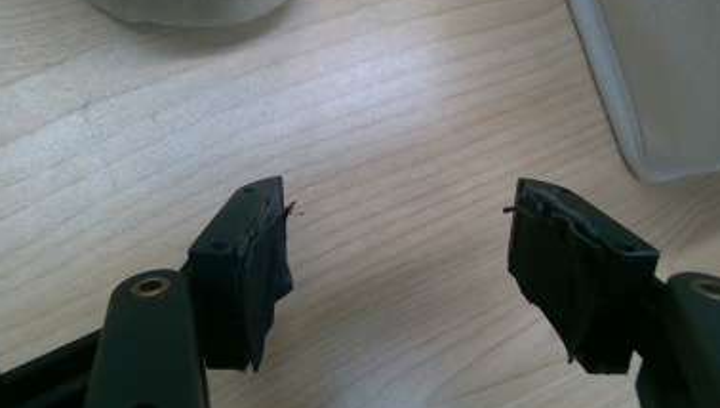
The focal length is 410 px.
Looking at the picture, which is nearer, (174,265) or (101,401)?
(101,401)

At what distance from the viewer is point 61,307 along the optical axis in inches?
4.17

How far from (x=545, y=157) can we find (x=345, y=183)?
0.074 meters

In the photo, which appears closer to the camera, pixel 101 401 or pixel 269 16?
pixel 101 401

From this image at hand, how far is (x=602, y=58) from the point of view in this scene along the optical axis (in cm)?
15.0

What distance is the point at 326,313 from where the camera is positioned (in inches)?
4.86

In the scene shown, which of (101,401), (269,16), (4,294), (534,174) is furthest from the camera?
(534,174)

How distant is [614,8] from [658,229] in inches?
3.28

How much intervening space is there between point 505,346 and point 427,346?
2.8 centimetres

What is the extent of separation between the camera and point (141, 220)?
0.369ft

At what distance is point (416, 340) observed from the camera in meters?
0.130

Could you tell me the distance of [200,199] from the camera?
117 millimetres

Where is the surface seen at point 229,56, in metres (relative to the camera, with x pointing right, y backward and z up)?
(-0.039, -0.122, 0.044)

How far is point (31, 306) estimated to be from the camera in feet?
0.342

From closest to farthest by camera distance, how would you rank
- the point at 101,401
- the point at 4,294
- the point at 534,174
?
the point at 101,401 < the point at 4,294 < the point at 534,174

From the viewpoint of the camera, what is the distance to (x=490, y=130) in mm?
143

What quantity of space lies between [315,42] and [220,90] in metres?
0.033

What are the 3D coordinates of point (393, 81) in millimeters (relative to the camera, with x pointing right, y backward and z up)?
(11, -135, 40)

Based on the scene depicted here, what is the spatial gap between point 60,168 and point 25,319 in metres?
0.039

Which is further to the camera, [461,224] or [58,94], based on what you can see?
[461,224]

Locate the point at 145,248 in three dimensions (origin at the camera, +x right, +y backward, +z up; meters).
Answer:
(-0.058, -0.112, -0.012)

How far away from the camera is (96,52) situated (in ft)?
0.370

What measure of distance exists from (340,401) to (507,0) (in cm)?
14.7
